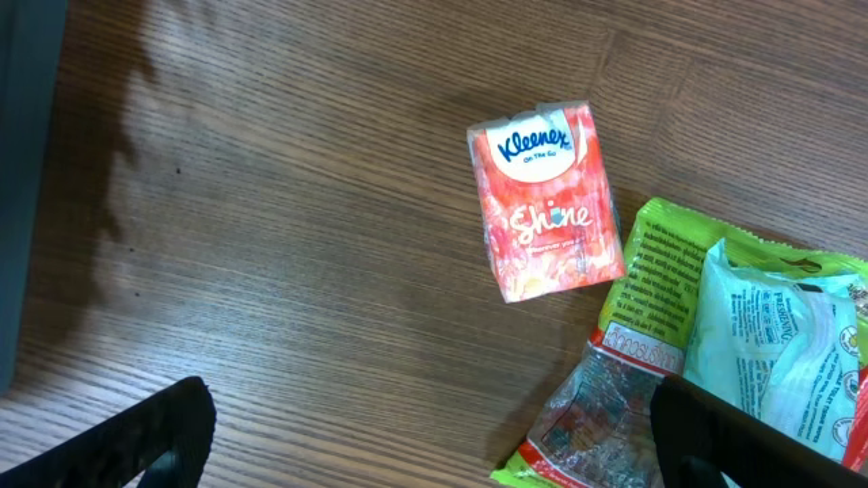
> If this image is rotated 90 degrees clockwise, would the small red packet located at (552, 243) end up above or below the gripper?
below
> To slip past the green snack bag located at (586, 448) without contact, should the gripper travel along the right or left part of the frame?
left
